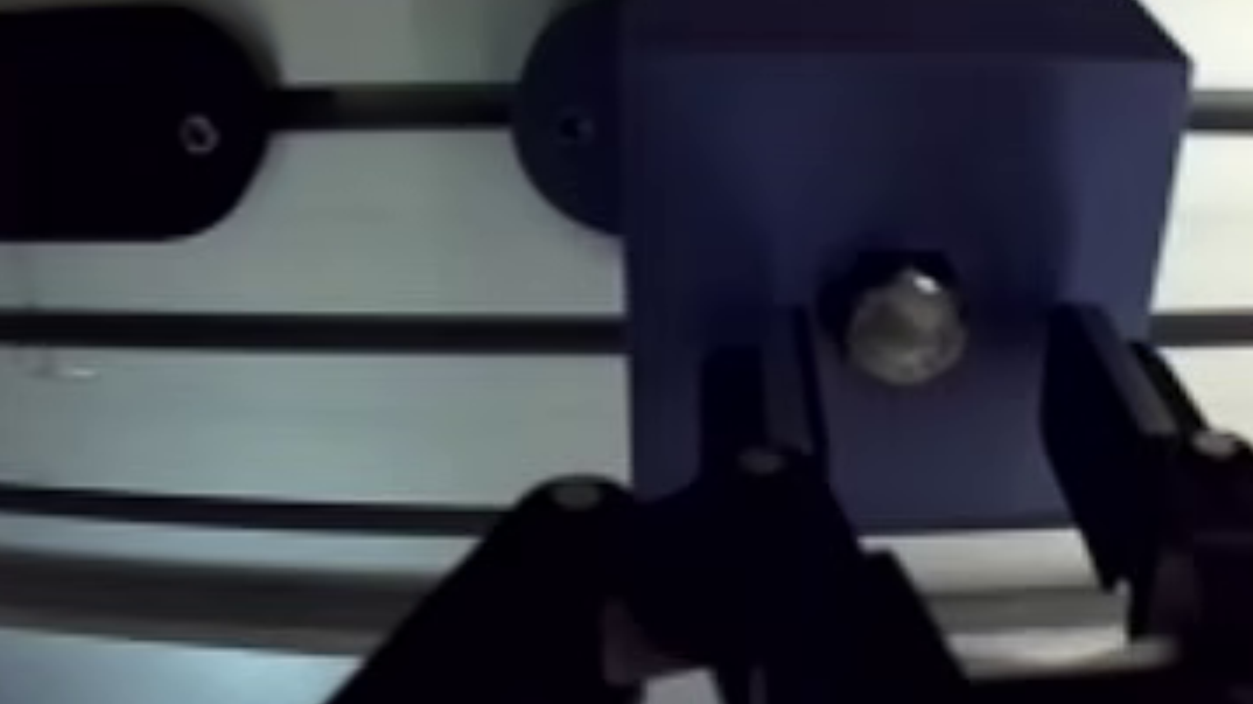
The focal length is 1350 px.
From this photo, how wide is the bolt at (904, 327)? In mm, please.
16
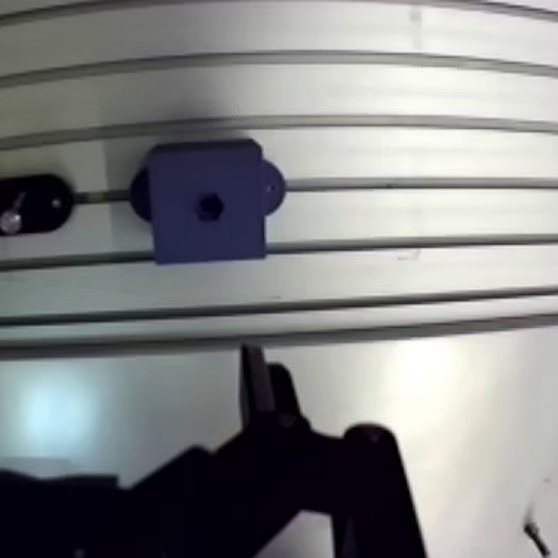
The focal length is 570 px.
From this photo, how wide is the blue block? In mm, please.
74
